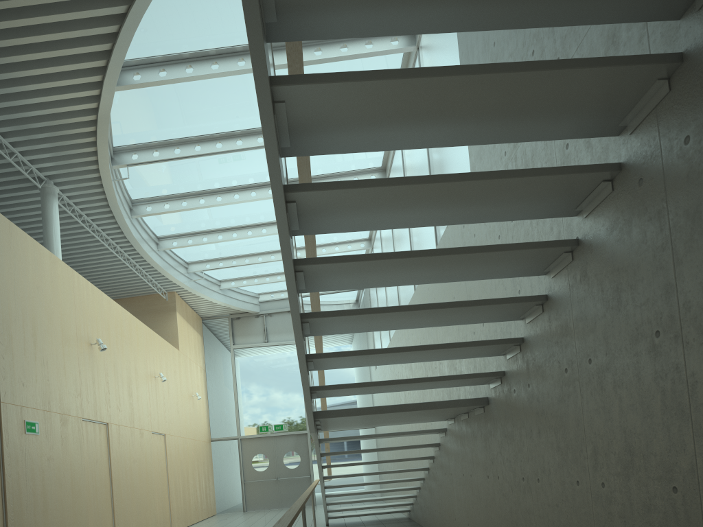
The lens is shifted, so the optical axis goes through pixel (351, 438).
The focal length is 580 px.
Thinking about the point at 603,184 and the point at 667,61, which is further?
the point at 603,184

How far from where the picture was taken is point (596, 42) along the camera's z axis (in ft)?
9.00

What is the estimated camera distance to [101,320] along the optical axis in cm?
892

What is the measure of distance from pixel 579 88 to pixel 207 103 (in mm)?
6706

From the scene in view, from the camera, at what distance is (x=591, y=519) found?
3223 millimetres

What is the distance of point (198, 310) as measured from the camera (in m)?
15.9

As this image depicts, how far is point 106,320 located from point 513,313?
24.0 feet

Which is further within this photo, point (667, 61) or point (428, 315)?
point (428, 315)

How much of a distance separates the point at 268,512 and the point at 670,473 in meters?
13.8

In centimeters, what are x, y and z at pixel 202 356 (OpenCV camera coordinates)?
(-420, -230, 1647)

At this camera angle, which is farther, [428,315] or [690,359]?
[428,315]

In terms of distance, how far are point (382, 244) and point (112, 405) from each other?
6089 millimetres

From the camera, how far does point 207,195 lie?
10.1m

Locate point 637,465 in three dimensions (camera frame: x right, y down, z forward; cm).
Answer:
(132, 13, 269)

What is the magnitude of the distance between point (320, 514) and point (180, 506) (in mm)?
3080

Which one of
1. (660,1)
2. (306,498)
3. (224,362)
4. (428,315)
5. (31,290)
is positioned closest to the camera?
(660,1)

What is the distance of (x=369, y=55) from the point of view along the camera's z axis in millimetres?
6809

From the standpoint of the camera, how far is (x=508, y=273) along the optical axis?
3.47m

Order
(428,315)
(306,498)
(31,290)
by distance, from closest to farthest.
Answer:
(428,315)
(306,498)
(31,290)

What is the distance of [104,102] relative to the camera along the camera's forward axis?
6405 millimetres

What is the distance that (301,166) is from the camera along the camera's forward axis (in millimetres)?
3497

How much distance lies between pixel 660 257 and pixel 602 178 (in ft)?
1.81

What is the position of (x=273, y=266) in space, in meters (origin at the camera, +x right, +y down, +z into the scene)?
(-1.95, -4.29, 14.60)
